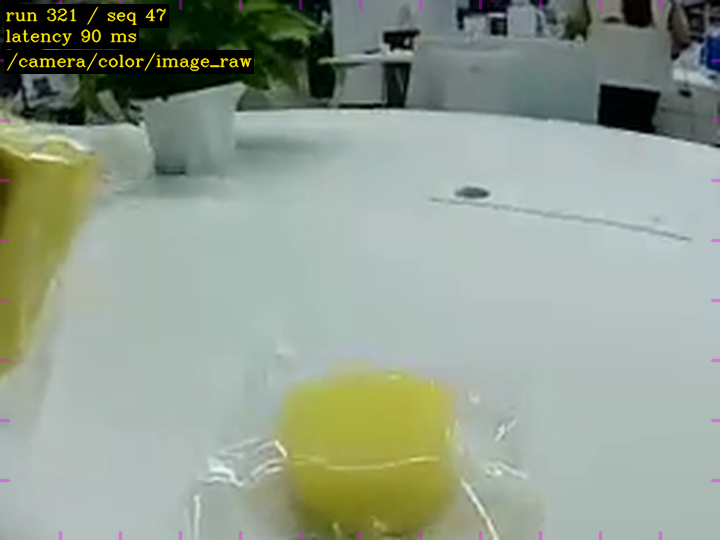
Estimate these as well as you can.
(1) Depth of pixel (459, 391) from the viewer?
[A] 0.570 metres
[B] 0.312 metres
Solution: B
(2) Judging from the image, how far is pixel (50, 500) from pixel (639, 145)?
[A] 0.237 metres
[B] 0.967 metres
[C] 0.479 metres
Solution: B
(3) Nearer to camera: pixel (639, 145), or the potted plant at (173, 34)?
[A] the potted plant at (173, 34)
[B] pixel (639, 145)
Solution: A
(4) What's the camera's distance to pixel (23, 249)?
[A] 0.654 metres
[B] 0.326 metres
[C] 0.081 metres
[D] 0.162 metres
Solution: D
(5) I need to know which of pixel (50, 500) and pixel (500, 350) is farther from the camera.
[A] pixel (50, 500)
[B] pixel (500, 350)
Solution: B
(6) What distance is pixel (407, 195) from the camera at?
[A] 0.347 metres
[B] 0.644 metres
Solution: B
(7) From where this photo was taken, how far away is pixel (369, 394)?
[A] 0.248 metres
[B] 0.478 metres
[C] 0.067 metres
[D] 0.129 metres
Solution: A
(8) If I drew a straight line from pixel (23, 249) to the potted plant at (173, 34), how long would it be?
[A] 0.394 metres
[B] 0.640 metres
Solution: B
